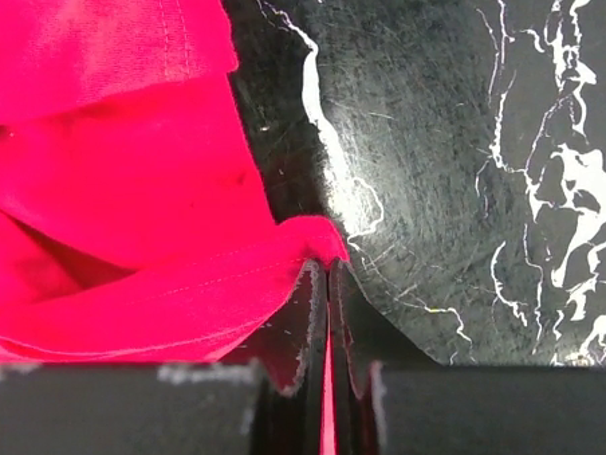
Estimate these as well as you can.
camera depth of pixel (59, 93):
0.15 m.
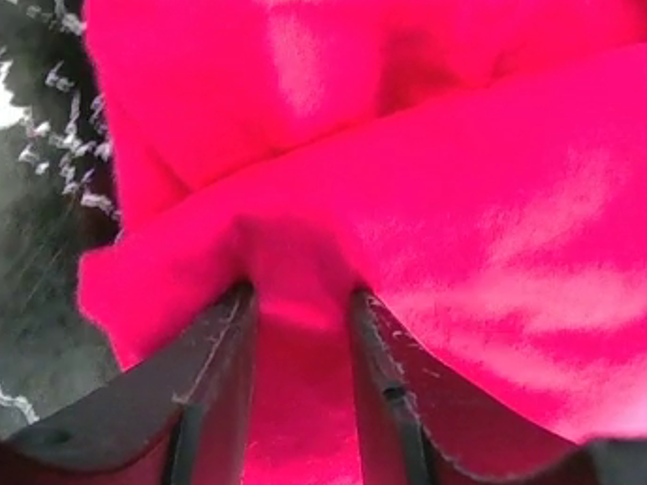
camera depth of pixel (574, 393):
0.17 m.
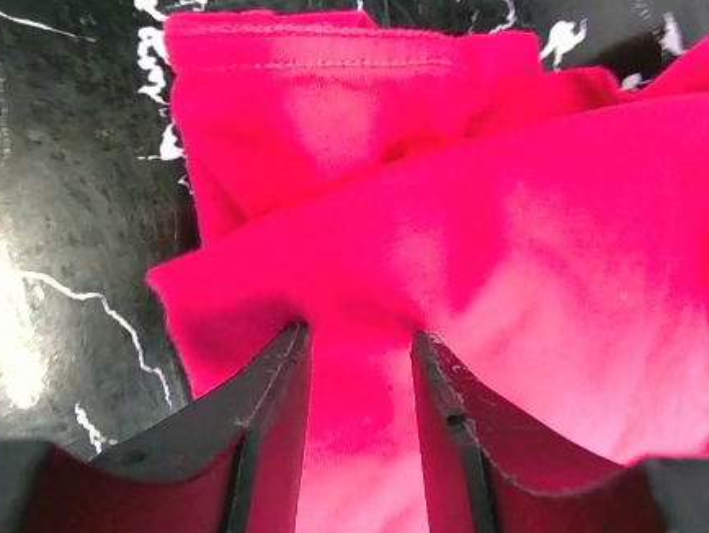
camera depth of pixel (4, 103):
0.15 m.
